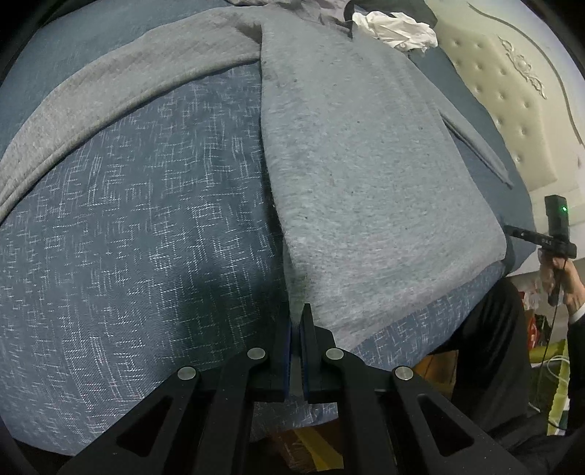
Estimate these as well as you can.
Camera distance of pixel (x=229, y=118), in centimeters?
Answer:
19.5
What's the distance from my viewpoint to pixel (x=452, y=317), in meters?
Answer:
0.241
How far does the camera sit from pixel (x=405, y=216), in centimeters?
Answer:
23.2
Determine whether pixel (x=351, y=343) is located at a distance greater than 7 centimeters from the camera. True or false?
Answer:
true
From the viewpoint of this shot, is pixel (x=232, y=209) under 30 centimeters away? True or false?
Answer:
true
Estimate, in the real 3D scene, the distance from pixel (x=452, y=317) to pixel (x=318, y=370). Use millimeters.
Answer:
272
